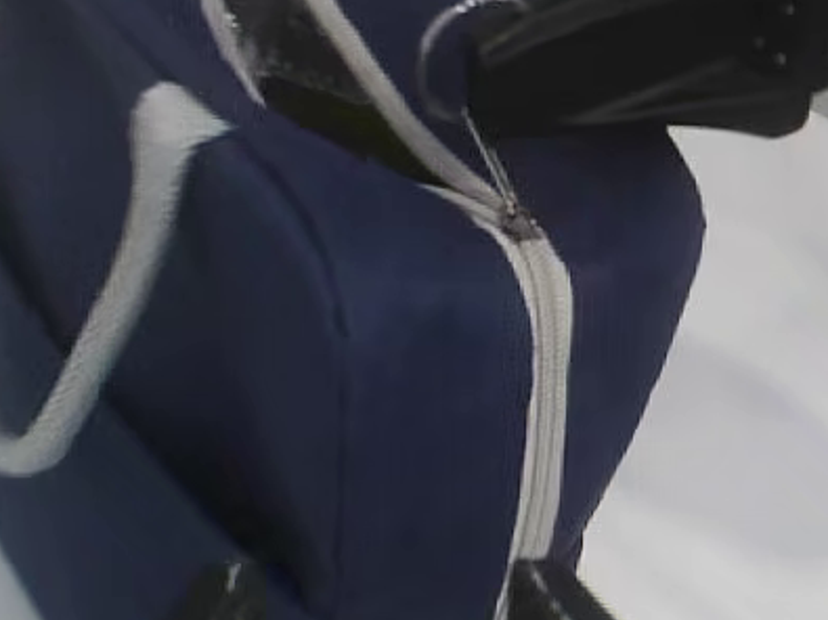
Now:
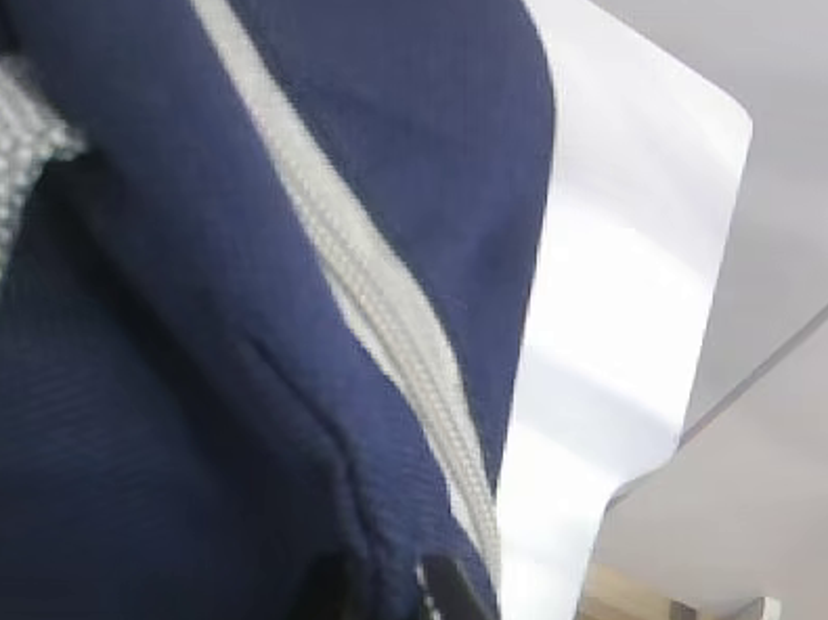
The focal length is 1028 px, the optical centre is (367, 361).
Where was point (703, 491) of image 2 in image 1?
out of view
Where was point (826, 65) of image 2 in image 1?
out of view
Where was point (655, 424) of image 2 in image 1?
out of view
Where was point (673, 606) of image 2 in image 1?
out of view
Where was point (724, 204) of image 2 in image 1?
out of view
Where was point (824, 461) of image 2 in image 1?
out of view
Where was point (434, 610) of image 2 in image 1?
on the gripper
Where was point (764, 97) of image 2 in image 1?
out of view
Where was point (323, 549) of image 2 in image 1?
moved
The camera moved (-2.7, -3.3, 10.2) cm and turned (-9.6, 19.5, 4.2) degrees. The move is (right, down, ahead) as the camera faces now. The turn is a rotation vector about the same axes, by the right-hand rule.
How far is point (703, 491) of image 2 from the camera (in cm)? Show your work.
In image 1: out of view, so can't triangulate
Depth ~ 135.5 cm
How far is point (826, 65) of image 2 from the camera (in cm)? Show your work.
In image 1: out of view, so can't triangulate
Depth ~ 93.2 cm
